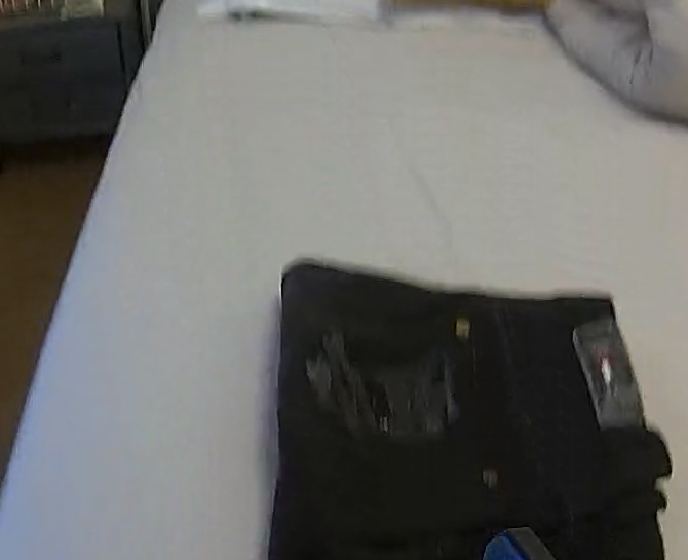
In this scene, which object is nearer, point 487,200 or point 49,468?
point 49,468

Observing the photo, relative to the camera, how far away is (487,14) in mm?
1231

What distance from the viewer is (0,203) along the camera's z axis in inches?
60.36

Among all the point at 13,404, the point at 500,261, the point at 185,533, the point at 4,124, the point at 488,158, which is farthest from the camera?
the point at 4,124

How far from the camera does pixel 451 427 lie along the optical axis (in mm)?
336

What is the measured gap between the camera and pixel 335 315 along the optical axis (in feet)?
1.32

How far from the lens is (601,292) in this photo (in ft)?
1.63

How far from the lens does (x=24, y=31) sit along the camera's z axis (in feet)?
4.36

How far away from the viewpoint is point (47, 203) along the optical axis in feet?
5.05

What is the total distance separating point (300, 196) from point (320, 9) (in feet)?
2.51

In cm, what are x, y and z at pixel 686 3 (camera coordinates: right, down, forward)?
(51.3, -40.8, 77.3)

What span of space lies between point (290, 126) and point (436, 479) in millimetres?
497

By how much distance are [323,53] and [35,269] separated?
2.710 feet

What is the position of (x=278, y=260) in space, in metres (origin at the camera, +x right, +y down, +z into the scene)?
(-0.050, -0.015, 0.495)

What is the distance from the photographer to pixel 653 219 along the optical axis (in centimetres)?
61.2

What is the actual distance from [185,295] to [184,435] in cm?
13.0

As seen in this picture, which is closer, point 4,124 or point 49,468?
point 49,468
